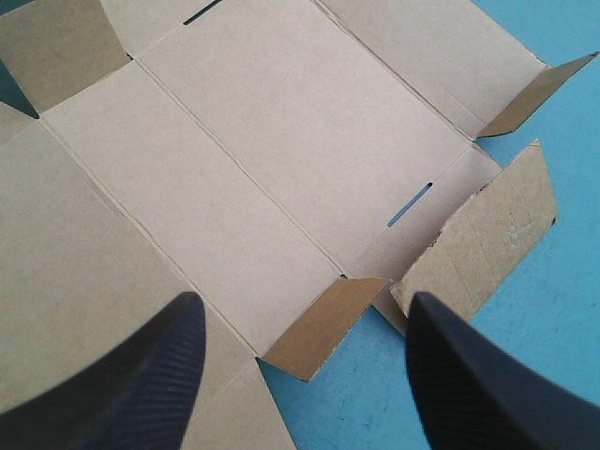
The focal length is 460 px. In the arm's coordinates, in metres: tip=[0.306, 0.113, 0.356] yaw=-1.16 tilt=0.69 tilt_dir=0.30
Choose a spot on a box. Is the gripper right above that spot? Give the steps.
Box: at (274, 155)
Where the gripper would land: (266, 346)
Error right in the image ≈ 0.000 m
Error up in the image ≈ 0.167 m
Image right, in the arm's axes = (cos(yaw), sin(yaw)) = (cos(-1.16), sin(-1.16)) = (0.399, -0.917)
Image up, in the arm's axes = (-sin(yaw), cos(yaw)) = (0.917, 0.399)
Move = error right · image right + error up · image up = 0.000 · (0.399, -0.917) + 0.167 · (0.917, 0.399) = (0.153, 0.067) m
Goal = tip + move = (0.306, 0.113) + (0.153, 0.067) = (0.459, 0.180) m
Length of the move = √(0.153² + 0.067²) = 0.167 m
Lined up (within 0.02 m)? 0.167 ≥ 0.02, so no
